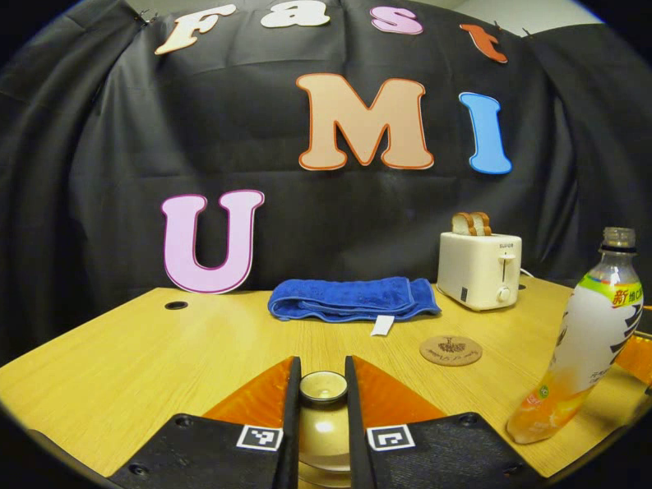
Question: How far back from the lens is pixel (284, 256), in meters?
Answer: 0.642 m

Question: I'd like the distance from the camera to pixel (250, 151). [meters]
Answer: 0.610 m

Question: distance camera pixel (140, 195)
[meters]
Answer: 0.598 m

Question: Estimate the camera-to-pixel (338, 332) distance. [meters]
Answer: 0.401 m

